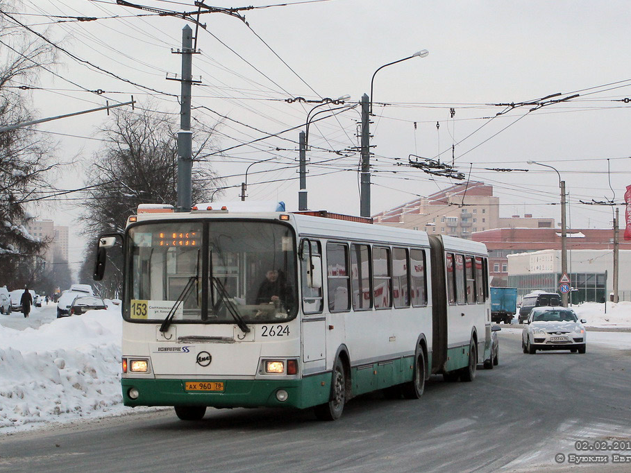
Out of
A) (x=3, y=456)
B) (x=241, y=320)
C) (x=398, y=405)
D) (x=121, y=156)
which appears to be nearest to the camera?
(x=3, y=456)

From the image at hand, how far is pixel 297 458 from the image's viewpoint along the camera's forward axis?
9.62 m

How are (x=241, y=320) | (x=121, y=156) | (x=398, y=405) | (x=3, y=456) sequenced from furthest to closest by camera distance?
1. (x=121, y=156)
2. (x=398, y=405)
3. (x=241, y=320)
4. (x=3, y=456)

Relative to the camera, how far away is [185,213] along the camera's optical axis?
12.2m

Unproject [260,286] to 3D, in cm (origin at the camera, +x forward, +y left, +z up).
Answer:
(1181, 62, -57)

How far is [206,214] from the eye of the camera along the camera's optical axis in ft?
39.6

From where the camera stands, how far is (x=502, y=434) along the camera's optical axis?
1156 cm

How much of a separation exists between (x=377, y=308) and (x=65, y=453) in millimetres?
5879

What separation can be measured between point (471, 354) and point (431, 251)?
3306 mm

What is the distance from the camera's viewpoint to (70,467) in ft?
29.7

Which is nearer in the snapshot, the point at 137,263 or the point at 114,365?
the point at 137,263

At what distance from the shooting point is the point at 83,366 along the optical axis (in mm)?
15261

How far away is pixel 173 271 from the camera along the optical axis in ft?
39.4

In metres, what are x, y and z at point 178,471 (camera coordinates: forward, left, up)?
(8.81, 1.15, -1.98)

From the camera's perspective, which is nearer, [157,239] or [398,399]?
[157,239]

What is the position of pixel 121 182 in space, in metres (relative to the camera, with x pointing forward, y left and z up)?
(61.27, 11.34, 3.15)

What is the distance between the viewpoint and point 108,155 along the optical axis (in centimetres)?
7101

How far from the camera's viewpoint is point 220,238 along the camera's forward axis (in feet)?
39.3

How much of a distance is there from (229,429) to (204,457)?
8.10 feet

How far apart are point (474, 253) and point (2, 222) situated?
2813cm

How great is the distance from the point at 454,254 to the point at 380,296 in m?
4.80

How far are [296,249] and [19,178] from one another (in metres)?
33.8
